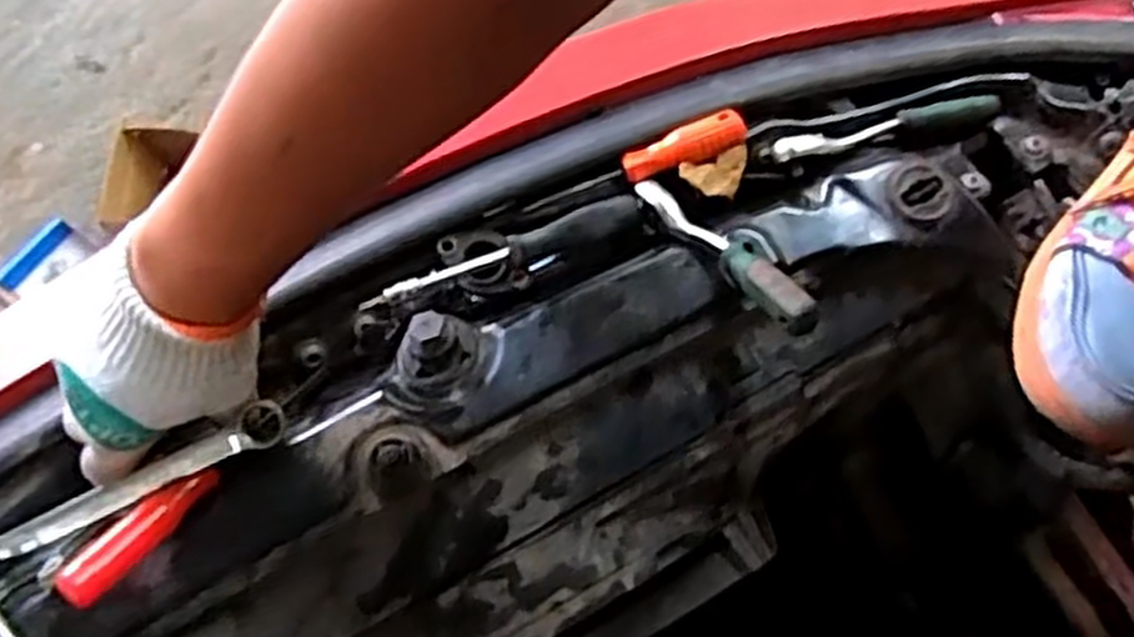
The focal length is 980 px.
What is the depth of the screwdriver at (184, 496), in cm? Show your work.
Edge pixels: (74, 607), (379, 390)
Real span parallel to the image plane: about 20.3 cm
Span in pixels = sqrt((379 - 74)^2 + (607 - 390)^2) = 374 px
Depth = focal length * real span / span in pixels = 980 * 20.3 / 374 = 53.2 cm
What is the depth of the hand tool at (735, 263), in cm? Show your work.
Edge pixels: (645, 179), (813, 326)
Real span parallel to the image plane: about 12.9 cm
Span in pixels = sqrt((813 - 645)^2 + (326 - 179)^2) = 223 px
Depth = focal length * real span / span in pixels = 980 * 12.9 / 223 = 56.7 cm
